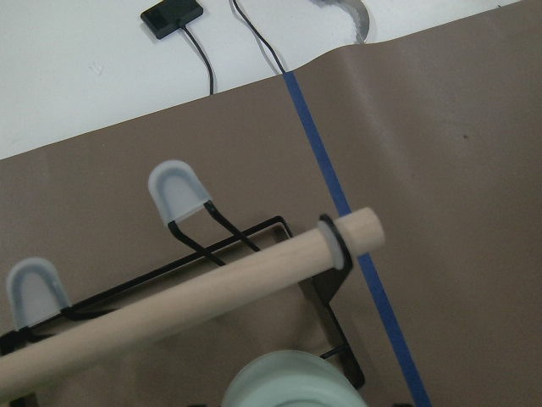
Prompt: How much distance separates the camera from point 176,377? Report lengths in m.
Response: It's 0.28 meters away.

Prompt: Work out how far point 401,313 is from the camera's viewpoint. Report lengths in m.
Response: The depth is 0.29 meters.

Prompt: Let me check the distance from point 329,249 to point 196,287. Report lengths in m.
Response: Estimated: 0.04 meters.

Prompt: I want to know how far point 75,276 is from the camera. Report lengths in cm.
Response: 32 centimeters from the camera.

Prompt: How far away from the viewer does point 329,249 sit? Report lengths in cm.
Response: The depth is 12 centimeters.

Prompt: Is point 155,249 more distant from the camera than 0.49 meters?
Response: No.

